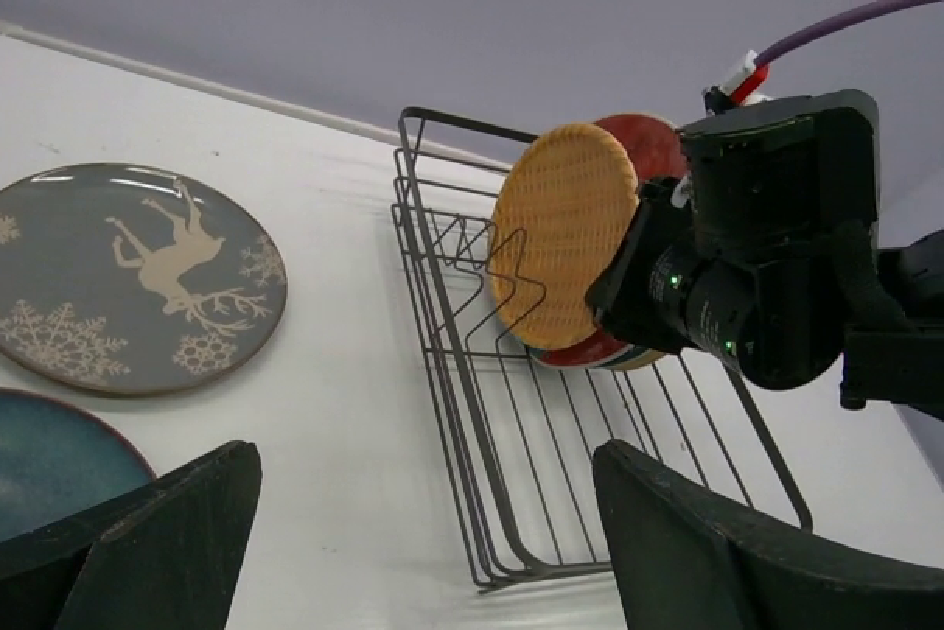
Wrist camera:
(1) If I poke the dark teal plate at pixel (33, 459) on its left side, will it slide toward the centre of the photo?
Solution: Yes.
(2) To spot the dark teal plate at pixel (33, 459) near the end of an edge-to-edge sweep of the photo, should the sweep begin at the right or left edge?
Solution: Right.
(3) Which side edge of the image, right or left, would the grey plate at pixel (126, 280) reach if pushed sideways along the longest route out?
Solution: Right.
